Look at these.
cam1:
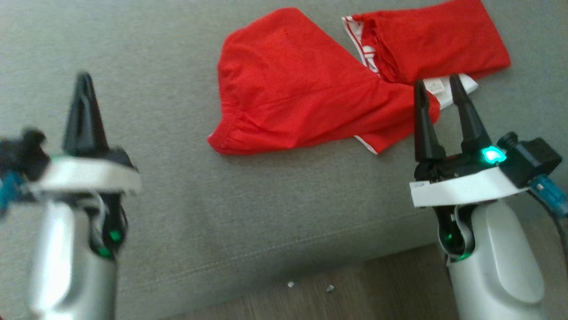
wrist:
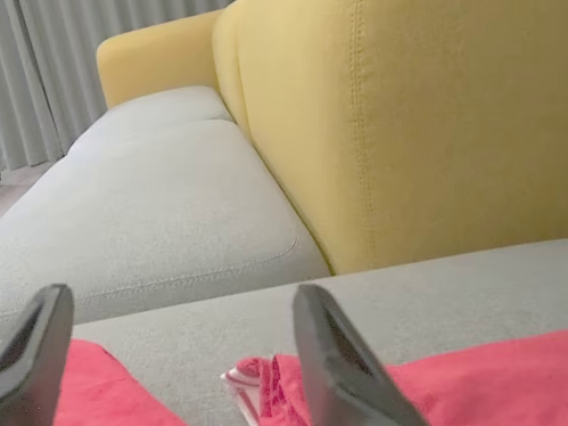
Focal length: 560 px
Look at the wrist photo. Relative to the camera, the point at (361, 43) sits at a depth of 58.5 cm.
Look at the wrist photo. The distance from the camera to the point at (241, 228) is 74.1 cm.
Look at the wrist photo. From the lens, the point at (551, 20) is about 58.5 cm away.
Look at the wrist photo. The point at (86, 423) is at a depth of 25.2 cm.
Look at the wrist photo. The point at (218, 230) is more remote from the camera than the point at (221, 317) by 28.2 cm.
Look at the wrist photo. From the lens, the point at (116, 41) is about 283.4 cm away.
